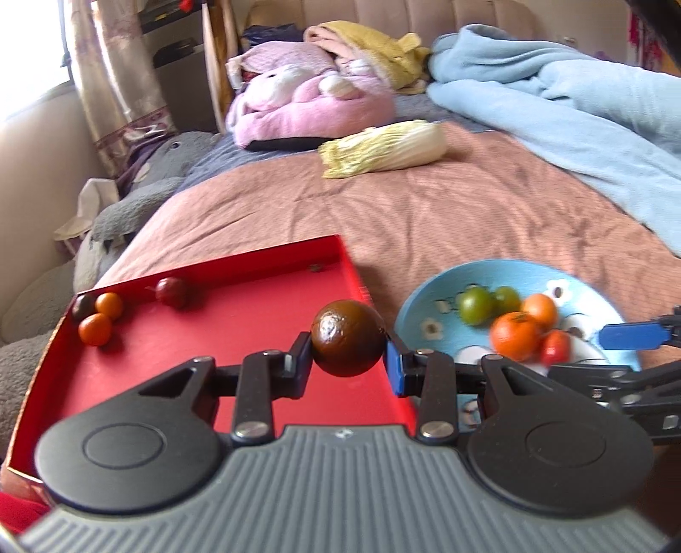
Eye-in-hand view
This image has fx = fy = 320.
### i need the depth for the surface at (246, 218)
43.2 cm

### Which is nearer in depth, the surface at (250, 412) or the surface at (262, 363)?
the surface at (250, 412)

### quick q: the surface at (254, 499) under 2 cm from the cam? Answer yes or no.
no

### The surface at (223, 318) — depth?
28.5 cm

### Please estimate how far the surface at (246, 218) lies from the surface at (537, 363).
39.5 cm

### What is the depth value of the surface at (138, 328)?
27.8 cm

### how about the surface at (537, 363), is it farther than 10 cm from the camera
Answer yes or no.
yes

